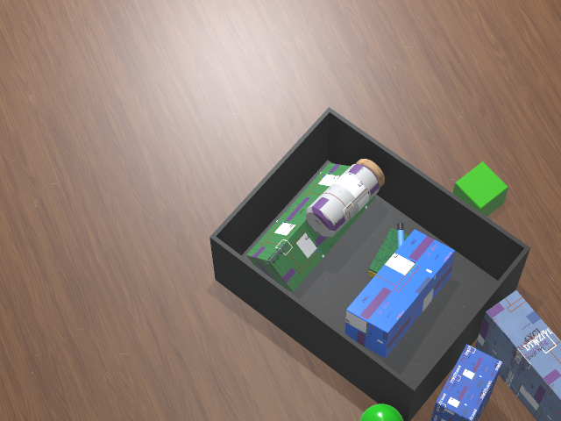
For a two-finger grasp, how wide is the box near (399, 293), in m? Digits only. 0.1
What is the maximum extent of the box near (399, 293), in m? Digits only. 0.2
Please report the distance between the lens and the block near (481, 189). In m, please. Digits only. 2.4
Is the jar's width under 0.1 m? Yes.
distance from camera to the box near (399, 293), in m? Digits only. 2.3
